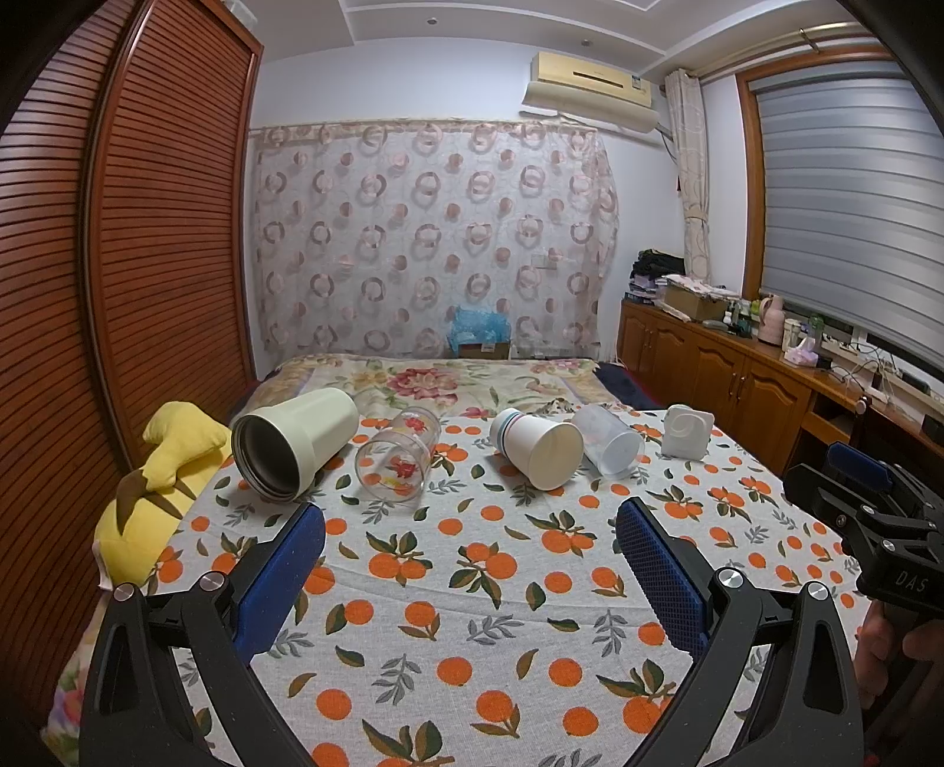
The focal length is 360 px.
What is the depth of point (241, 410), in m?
0.963
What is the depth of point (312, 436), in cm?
31.0
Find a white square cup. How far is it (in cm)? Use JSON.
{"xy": [687, 432], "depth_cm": 39.3}
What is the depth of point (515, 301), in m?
2.198
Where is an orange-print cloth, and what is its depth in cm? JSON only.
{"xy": [472, 590], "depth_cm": 23.6}
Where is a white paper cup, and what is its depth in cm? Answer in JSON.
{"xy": [537, 448], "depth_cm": 32.3}
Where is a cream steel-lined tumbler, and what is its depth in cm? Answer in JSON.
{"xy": [294, 440], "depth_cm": 28.4}
